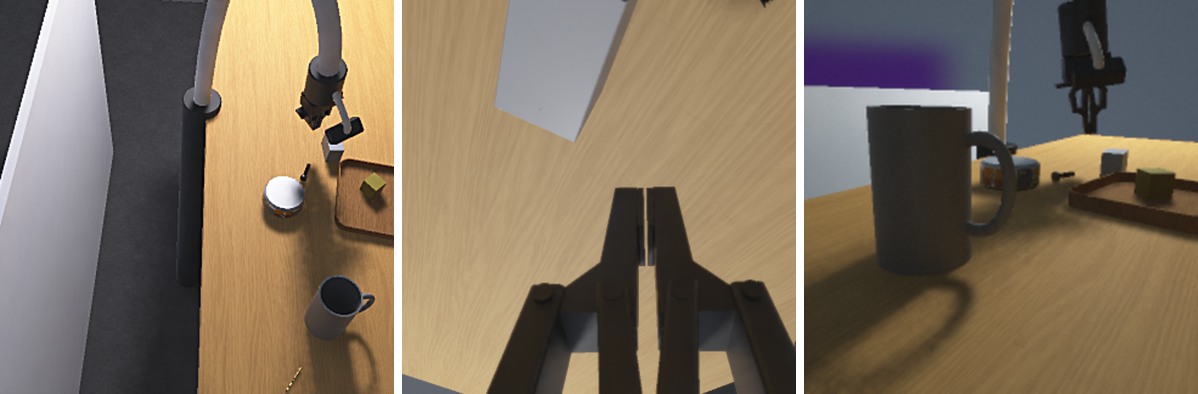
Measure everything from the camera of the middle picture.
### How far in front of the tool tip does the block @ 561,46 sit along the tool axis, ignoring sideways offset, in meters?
0.024

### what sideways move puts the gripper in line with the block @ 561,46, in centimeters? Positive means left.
+2.6

